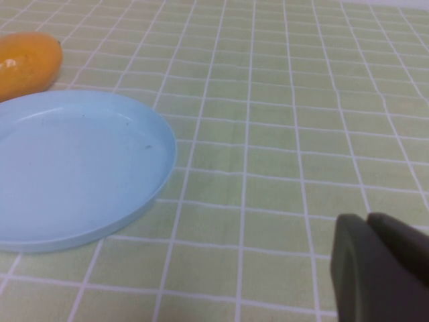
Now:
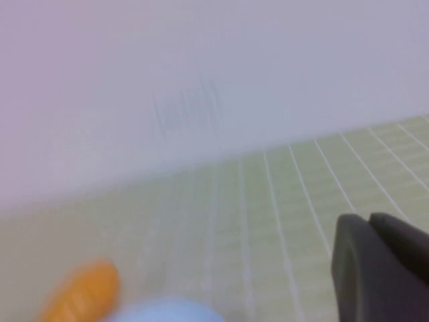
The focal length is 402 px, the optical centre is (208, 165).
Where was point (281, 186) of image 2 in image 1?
[259, 38]
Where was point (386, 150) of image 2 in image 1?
[376, 32]
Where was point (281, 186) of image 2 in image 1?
[259, 39]
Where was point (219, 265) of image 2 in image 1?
[175, 97]
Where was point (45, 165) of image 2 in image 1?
out of view
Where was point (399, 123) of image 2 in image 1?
[396, 10]
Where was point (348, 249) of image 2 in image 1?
on the gripper
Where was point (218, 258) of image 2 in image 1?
[176, 91]
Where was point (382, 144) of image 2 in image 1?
[373, 25]
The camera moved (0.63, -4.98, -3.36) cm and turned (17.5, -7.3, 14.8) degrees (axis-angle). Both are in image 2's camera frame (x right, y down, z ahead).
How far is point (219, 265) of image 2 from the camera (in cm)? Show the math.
Match in image 1: (175, 97)
Lens distortion: small
Corrected for the turn = (175, 97) rotated by (-17.5, 7.3, -14.8) degrees = (226, 224)
Disparity in y = 224 - 265 = -41 px
Pixels from centre = 224 - 165 = 59 px
Depth = (focal length × move down - pixels from centre × move ahead) / disparity = (402 × (-4.98) - 59 × (-3.36)) / (-41) = (-2001.96 - (-198.24)) / (-41) = -1803.72 / (-41) = 44.0 cm
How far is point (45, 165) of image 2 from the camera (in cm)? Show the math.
Match in image 1: out of view, so can't triangulate
Estimated depth ≈ 65.0 cm
